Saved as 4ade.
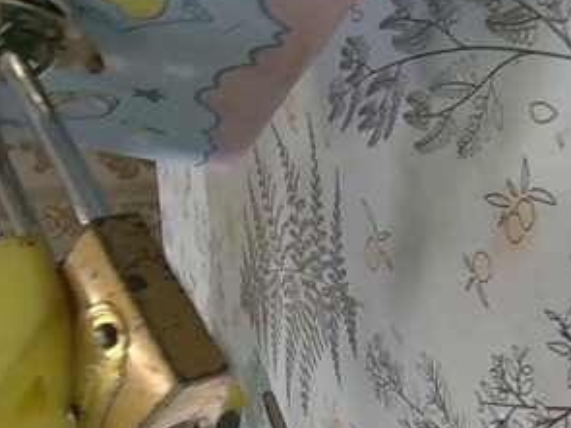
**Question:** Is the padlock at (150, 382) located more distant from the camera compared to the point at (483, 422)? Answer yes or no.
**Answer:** no

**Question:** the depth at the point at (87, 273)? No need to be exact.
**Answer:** 4 inches

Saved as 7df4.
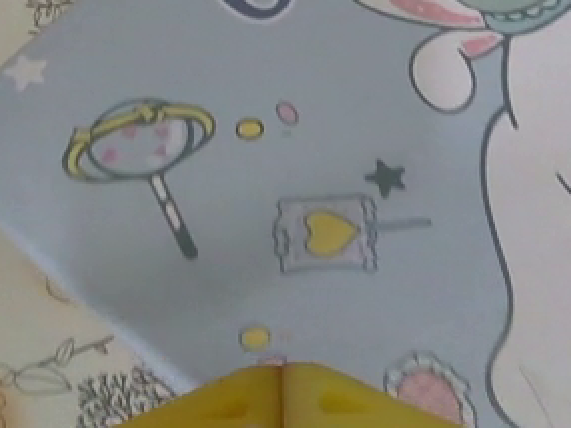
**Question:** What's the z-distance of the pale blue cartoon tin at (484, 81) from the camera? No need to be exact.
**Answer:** 5 inches

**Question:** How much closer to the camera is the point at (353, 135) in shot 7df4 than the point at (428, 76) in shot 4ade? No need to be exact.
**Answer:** 1 inch

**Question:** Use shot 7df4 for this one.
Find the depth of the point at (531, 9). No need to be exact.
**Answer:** 5 inches

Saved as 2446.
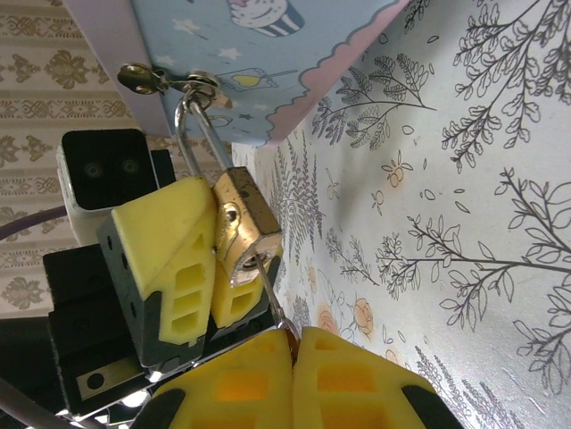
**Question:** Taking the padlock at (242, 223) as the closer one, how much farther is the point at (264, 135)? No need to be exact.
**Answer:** 3 inches

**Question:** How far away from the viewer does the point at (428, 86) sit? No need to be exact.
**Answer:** 4 inches

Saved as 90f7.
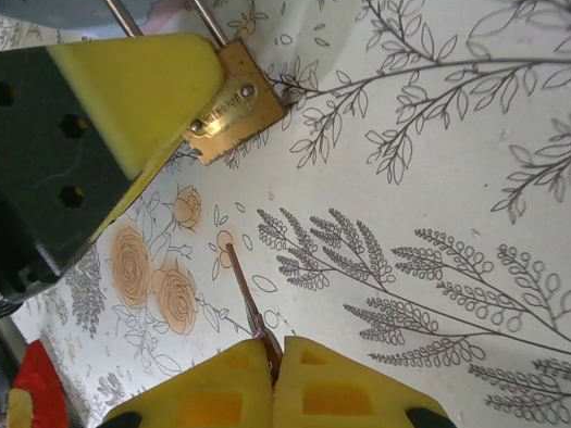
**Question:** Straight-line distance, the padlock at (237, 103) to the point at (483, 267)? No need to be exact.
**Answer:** 3 inches

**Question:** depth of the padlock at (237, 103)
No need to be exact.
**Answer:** 5 inches

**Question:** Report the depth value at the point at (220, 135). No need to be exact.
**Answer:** 5 inches

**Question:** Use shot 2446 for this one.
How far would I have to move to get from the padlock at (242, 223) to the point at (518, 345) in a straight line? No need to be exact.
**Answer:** 3 inches

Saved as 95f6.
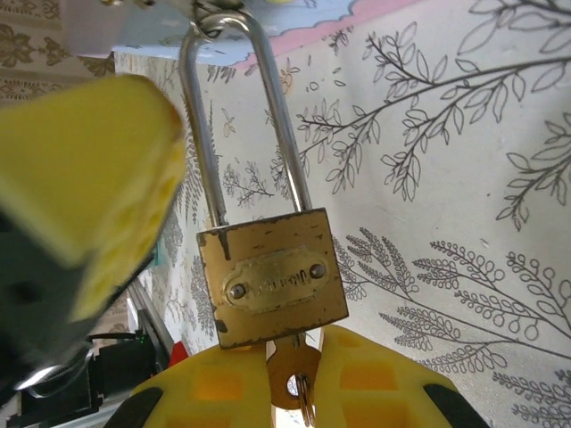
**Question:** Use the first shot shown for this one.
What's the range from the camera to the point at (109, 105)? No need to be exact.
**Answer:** 6 inches

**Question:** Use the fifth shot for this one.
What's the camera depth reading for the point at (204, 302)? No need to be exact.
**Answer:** 10 inches

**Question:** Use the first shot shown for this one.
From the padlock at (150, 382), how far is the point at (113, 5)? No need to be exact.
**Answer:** 2 inches

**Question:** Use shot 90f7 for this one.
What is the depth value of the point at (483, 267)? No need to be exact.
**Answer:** 4 inches

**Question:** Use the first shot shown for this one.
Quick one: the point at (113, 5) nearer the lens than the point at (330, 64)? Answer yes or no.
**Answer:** yes

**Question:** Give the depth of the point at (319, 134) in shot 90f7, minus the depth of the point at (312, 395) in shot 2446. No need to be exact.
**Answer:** 2 inches

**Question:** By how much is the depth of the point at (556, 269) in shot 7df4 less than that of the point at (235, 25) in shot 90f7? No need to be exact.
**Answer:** 1 inch

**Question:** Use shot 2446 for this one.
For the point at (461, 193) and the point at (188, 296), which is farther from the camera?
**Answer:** the point at (188, 296)

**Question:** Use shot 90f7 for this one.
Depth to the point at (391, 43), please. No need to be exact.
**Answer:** 4 inches

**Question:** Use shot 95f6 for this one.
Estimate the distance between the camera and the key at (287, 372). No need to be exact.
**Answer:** 3 inches

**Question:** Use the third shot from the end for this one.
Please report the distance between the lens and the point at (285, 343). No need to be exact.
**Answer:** 3 inches

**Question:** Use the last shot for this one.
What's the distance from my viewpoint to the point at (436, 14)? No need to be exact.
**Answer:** 3 inches

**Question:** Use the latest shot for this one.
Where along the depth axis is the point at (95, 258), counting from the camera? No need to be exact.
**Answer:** 3 inches

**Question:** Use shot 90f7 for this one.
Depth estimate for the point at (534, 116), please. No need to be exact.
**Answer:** 3 inches

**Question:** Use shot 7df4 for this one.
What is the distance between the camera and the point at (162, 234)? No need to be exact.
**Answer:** 4 inches

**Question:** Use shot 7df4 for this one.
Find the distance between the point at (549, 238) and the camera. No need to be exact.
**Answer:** 5 inches

